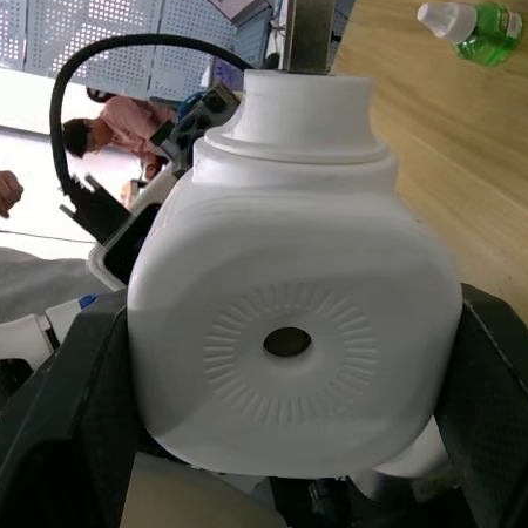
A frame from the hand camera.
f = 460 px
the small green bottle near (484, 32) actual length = 3.1 inches
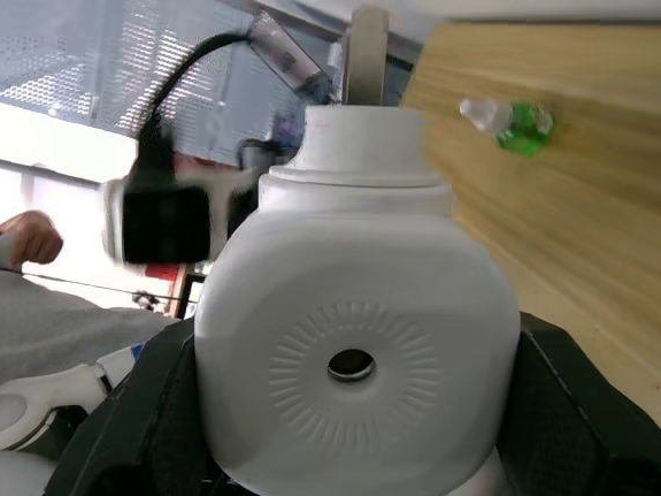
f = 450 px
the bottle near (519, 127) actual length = 3.1 inches
